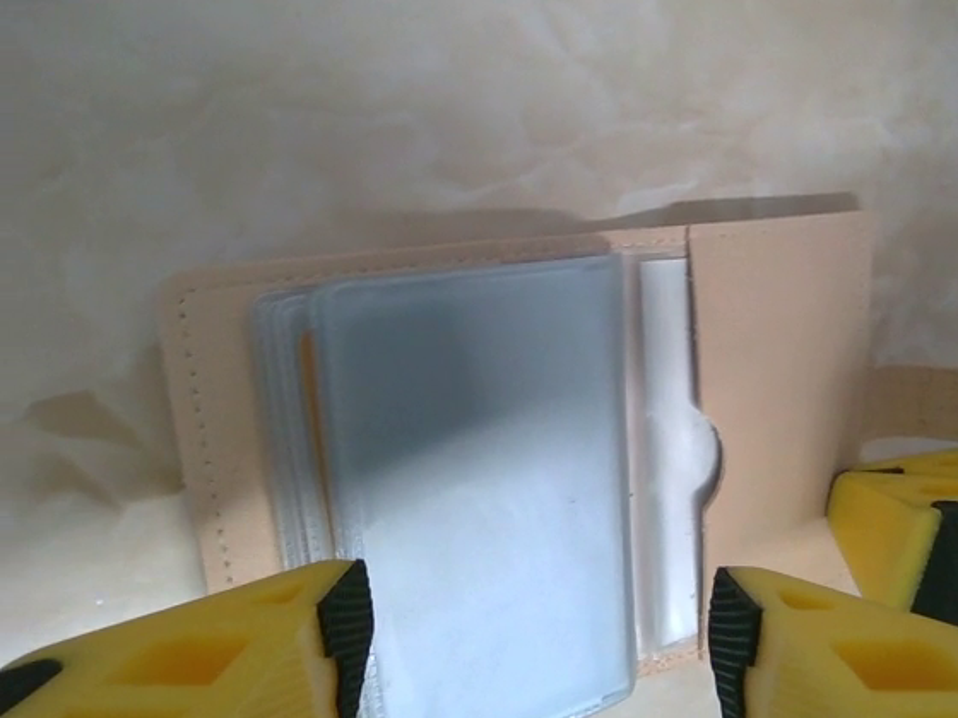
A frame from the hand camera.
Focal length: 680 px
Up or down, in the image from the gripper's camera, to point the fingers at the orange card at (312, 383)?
up
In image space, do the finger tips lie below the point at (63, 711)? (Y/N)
N
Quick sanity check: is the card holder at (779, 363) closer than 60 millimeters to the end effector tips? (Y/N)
N
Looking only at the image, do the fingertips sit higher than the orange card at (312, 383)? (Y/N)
N
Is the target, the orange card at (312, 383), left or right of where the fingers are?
left
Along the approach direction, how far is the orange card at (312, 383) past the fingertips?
roughly 33 millimeters
